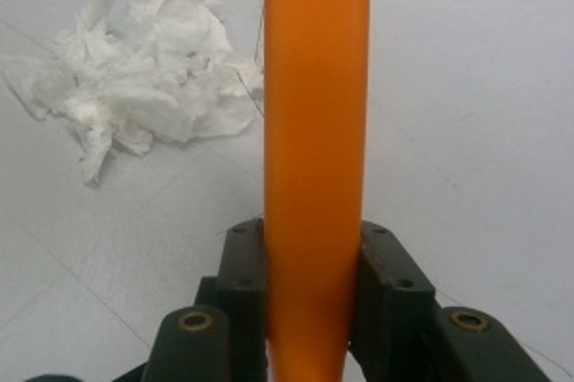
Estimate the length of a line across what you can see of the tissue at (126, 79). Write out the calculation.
True size ≈ 12.6 cm
Edges: (31, 112), (230, 45)
Size in the image = √((230 - 31)² + (112 - 45)²) = 210 px
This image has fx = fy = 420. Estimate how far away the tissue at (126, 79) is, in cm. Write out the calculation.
Distance = focal length × true size / size in the image = 420 × 12.6 / 210 = 25.2 cm
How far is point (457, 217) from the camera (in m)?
0.194
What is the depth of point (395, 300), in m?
0.075
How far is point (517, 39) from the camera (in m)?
0.263
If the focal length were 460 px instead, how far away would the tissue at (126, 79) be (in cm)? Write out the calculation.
Distance = focal length × true size / size in the image = 460 × 12.6 / 210 = 27.6 cm
